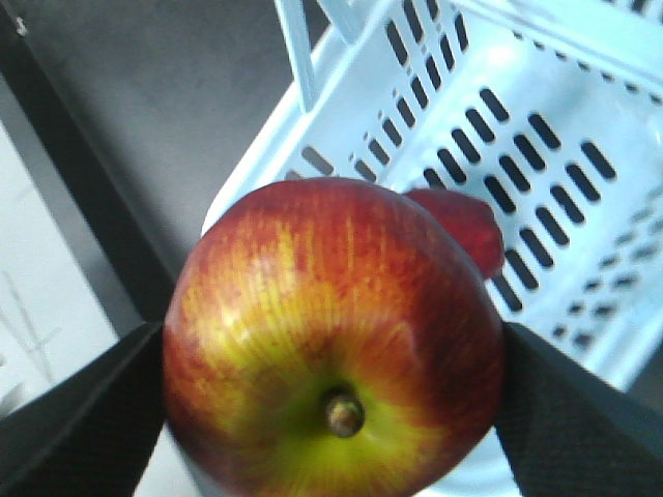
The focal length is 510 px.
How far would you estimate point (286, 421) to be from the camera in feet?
0.330

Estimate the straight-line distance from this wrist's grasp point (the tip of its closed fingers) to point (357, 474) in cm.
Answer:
2.5

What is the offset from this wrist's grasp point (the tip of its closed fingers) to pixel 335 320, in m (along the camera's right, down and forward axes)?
(0.001, -0.014, -0.026)

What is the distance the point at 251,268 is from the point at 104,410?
0.112 feet

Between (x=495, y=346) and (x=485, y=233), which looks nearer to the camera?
(x=495, y=346)

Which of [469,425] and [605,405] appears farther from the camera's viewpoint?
[469,425]

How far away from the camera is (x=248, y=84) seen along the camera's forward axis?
0.474 meters

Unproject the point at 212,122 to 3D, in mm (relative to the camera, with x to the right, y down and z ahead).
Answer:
(-108, -104, 476)

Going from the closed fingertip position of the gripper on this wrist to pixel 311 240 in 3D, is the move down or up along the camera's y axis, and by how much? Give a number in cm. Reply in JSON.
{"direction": "up", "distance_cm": 2.9}

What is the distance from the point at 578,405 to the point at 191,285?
7.4cm

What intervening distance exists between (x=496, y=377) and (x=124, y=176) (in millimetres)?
448

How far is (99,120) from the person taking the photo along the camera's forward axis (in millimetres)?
508

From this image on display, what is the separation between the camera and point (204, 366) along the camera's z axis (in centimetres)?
9.7

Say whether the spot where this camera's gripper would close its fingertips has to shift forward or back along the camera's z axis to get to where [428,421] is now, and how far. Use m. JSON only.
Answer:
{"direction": "back", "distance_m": 0.020}

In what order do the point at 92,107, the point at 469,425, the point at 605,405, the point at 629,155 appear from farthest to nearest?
the point at 92,107 > the point at 629,155 > the point at 469,425 > the point at 605,405

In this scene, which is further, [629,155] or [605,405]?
[629,155]

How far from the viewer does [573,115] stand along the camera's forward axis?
1.102ft

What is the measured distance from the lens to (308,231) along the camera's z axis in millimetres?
99

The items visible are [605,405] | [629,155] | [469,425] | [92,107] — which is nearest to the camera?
[605,405]

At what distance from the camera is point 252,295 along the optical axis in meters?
0.095

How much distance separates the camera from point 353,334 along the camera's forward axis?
9.5 cm

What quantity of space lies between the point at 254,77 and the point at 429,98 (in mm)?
179

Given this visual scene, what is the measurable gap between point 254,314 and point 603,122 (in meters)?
0.321

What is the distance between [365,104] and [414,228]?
214mm

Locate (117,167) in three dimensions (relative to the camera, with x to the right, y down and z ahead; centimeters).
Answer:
(-20.1, -6.4, 48.9)

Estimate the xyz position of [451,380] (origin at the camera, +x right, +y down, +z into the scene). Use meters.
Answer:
(0.023, 0.028, 0.099)

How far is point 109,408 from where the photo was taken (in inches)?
3.53
